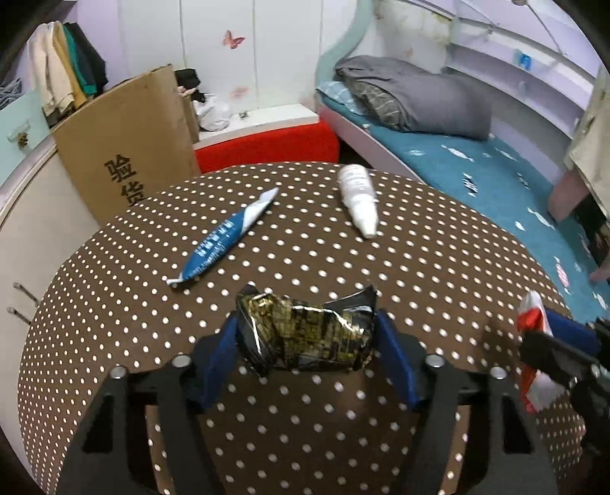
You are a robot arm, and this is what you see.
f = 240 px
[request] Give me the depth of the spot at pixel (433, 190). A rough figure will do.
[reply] It's roughly 0.20 meters from the lens.
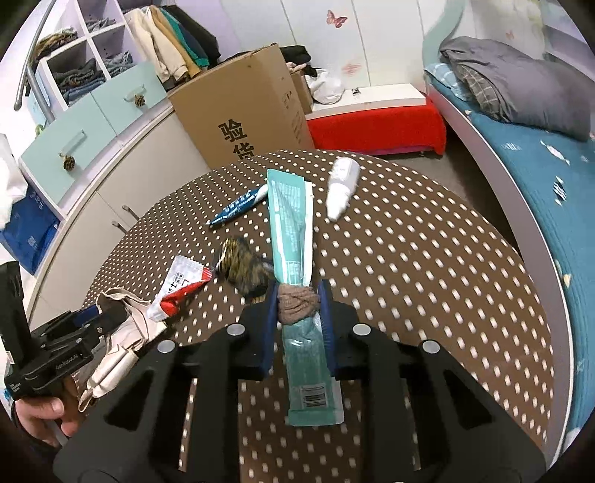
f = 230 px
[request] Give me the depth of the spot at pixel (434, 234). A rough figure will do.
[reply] It's roughly 0.15 meters from the lens.
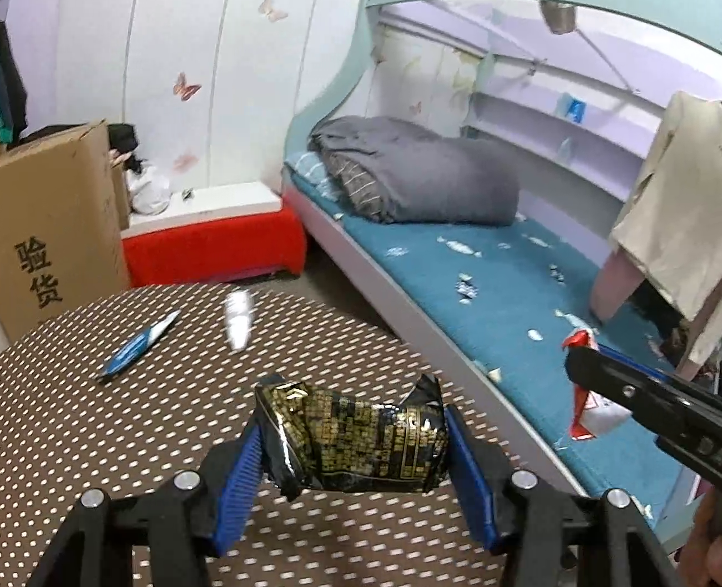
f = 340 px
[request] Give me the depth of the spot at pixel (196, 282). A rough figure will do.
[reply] It's roughly 1.33 meters from the lens.
